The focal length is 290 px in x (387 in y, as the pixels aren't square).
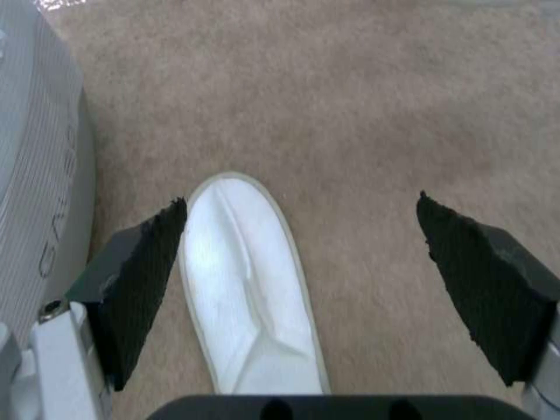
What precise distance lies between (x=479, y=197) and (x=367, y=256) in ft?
0.417

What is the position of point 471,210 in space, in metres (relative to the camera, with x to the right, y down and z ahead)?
(0.191, -0.001, 0.282)

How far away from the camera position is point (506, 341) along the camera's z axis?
7.9 cm

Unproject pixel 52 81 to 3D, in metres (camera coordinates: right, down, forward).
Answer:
(-0.211, -0.090, 0.258)

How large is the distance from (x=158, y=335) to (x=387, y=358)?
20.5cm

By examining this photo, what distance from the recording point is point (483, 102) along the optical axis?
1.104 ft

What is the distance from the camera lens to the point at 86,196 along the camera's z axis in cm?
28.3

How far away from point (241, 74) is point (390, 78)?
19.8 centimetres

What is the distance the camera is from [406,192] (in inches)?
11.68

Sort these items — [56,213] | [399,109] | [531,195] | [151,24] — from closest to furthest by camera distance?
[56,213] → [531,195] → [399,109] → [151,24]

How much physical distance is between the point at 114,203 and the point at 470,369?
37.6cm

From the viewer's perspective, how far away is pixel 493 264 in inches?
3.27

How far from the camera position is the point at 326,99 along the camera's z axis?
1.178 feet

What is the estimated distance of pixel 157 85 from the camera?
15.69 inches

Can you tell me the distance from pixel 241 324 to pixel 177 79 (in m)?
0.294

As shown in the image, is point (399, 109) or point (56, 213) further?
point (399, 109)

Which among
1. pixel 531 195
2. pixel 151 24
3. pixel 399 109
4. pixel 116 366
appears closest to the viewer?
pixel 116 366

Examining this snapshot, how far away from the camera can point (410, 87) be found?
0.355 m

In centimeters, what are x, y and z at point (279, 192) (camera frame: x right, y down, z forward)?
(-0.2, -1.6, 31.1)

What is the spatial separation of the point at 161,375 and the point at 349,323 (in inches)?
6.67

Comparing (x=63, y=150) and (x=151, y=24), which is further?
(x=151, y=24)

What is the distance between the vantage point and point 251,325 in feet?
0.753
